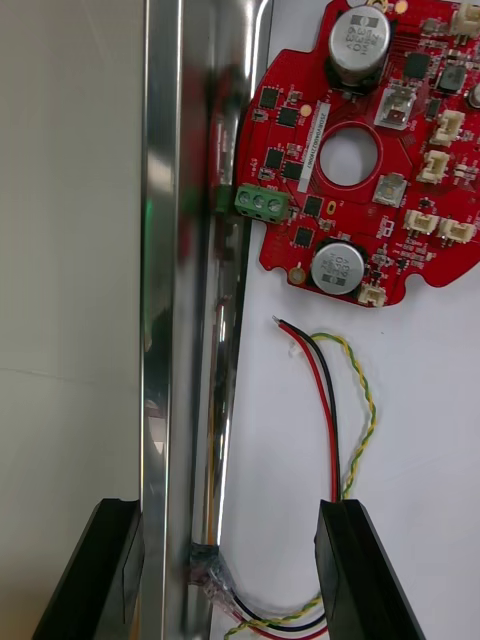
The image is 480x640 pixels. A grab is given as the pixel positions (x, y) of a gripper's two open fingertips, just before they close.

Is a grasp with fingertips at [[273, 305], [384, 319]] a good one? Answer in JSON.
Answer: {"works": false, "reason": "slips"}

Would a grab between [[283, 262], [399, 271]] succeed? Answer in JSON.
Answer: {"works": true}

